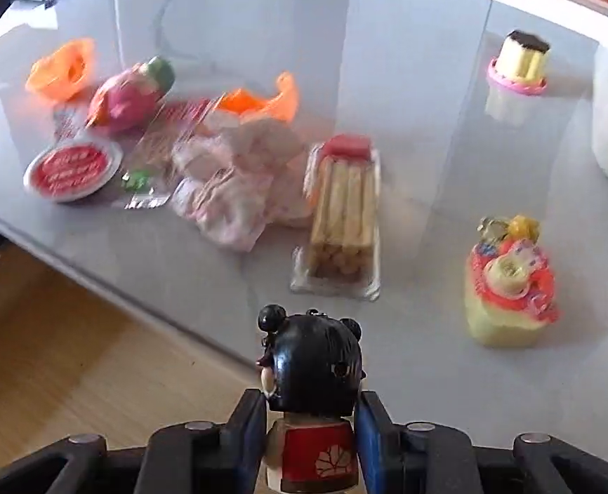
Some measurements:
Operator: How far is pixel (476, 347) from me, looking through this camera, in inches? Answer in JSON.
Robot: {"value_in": 9.2}
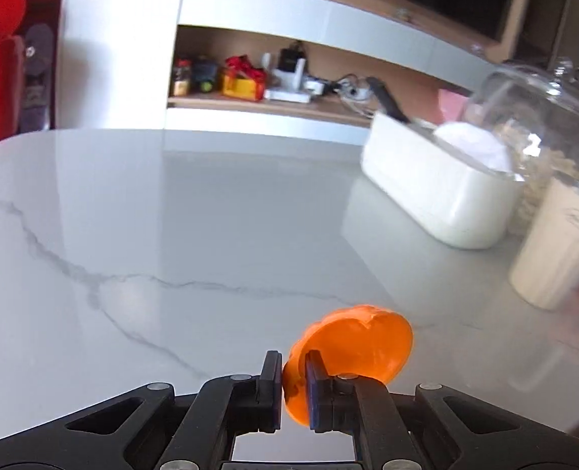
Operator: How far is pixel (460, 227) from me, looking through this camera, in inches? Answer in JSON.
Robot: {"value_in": 15.4}
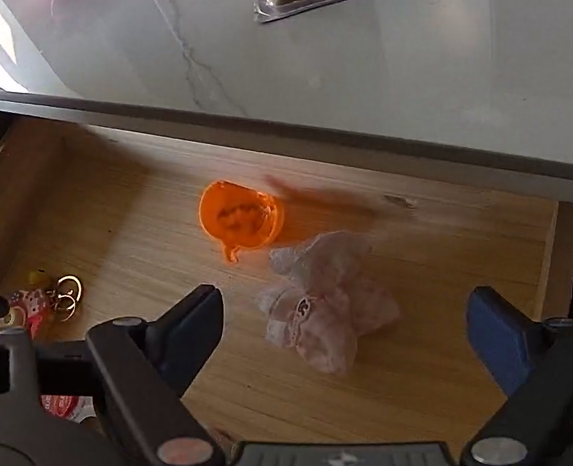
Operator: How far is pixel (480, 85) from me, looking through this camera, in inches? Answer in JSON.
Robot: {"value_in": 5.8}
